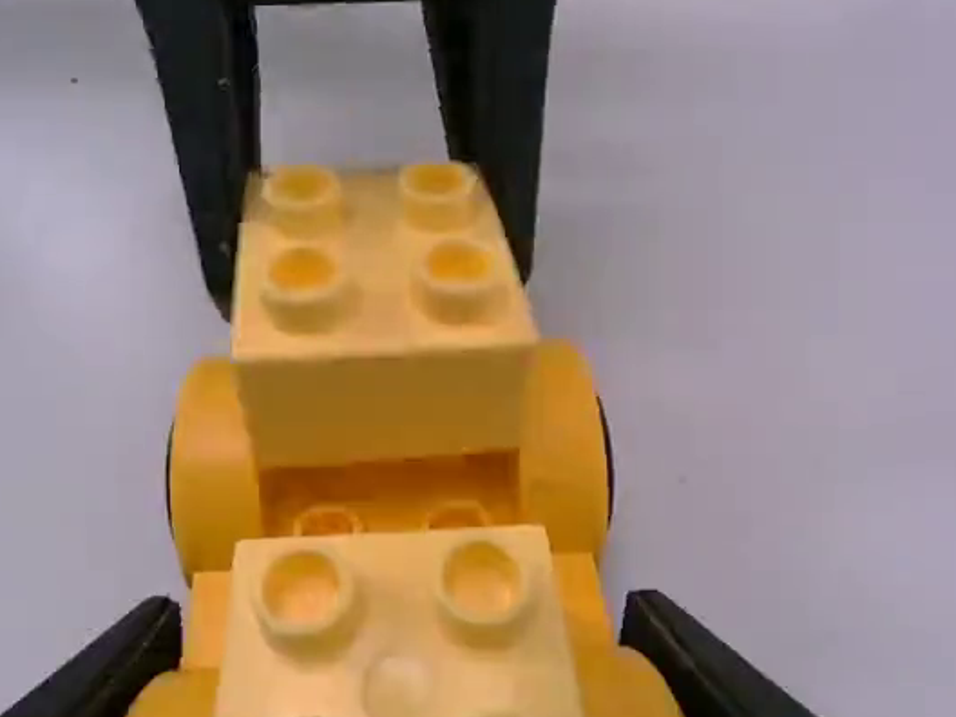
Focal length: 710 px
1. Are the gripper fingertips closer than 0.5 inches to the block at <397, 665>? (Y/N)
N
